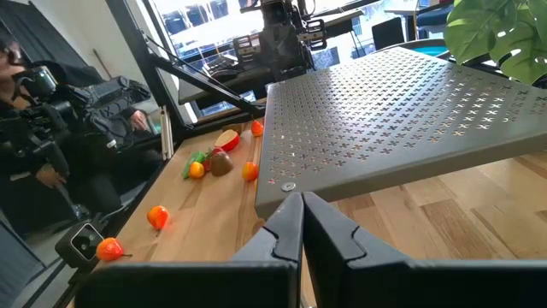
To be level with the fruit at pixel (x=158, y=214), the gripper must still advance 10.9 inches.
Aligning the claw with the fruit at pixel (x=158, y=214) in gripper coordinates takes 8.0 inches left and 7.3 inches down.
